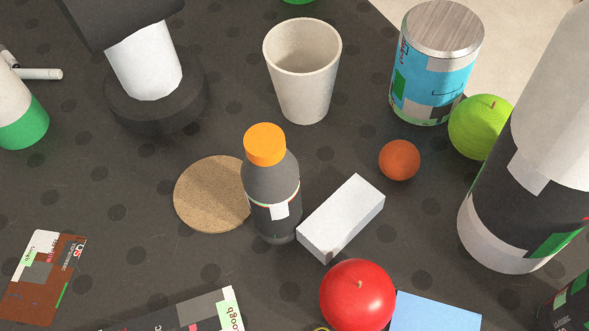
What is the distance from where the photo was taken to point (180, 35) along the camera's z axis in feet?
1.999

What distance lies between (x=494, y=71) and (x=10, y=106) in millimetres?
1195

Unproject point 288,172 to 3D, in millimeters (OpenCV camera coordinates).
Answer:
(-4, 5, 373)

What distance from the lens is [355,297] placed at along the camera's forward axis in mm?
376

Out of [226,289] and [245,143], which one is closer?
[245,143]

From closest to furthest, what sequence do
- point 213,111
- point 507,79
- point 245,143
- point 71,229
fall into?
point 245,143
point 71,229
point 213,111
point 507,79

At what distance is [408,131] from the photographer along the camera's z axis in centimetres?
52.0

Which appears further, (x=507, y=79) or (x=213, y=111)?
(x=507, y=79)

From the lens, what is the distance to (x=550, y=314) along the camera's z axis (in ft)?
1.262

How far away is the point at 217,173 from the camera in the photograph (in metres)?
0.500

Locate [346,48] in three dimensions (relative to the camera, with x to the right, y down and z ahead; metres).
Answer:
(0.062, -0.139, 0.586)

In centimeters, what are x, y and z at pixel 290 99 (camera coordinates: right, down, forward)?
(-0.4, -6.5, 48.8)

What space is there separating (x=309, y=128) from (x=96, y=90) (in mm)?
253

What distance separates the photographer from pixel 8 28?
2.069 feet

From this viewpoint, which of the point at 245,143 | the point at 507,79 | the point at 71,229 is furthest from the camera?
the point at 507,79

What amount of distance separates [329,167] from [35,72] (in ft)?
1.180

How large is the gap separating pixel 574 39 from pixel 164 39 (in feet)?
1.150

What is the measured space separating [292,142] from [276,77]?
8.0 centimetres

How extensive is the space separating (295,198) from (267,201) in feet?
0.092

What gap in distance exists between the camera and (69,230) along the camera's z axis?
47.9cm

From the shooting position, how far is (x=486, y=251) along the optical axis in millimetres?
422

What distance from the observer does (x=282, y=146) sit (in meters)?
0.349
